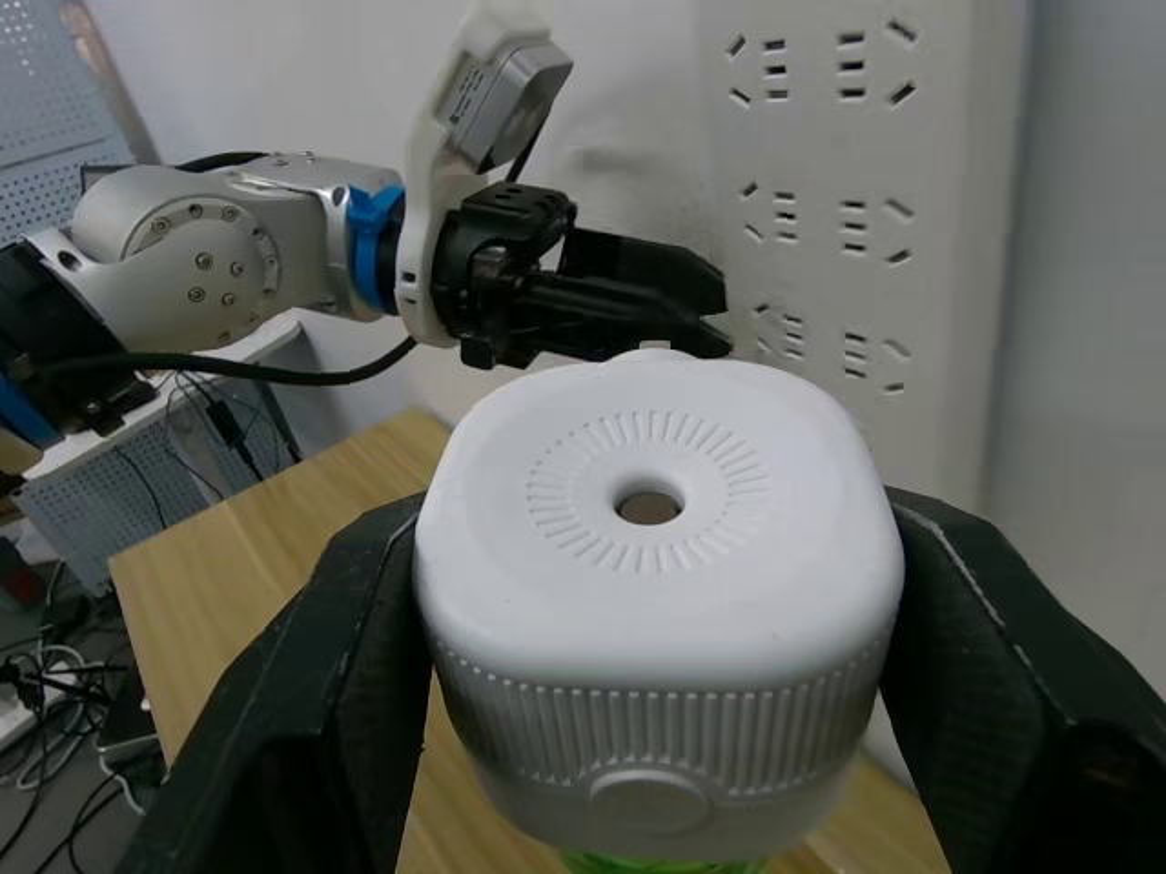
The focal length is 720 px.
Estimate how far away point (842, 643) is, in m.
0.07
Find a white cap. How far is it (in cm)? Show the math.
Location: (658, 687)
Endpoints: (416, 584), (890, 625)
Span in pixels = sqrt((890 - 416)^2 + (625 - 584)^2) = 476 px
Actual span: about 4.8 cm
Depth = focal length * actual span / span in pixels = 720 * 4.8 / 476 = 7.3 cm
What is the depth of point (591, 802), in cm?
7.6
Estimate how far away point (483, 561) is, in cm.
7.5
